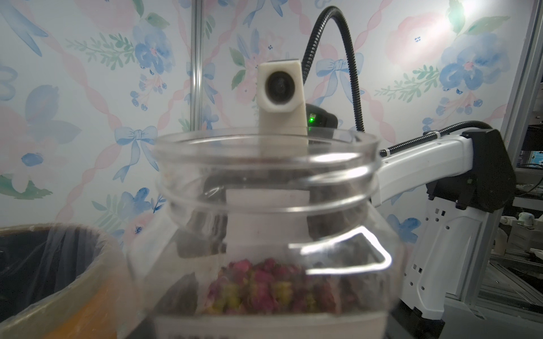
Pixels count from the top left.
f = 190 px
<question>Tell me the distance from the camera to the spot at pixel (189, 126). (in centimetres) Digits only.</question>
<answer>82.1</answer>
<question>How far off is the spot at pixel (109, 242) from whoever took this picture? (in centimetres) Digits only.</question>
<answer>25.4</answer>
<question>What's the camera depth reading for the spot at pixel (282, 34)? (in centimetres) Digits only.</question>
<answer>67.5</answer>
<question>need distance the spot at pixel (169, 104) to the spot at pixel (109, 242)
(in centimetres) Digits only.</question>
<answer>58.8</answer>
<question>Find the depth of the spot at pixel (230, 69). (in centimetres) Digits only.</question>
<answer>76.4</answer>
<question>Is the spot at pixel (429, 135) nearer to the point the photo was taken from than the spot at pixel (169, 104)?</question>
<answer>Yes.</answer>
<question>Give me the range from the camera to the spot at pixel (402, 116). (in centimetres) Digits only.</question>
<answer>58.7</answer>
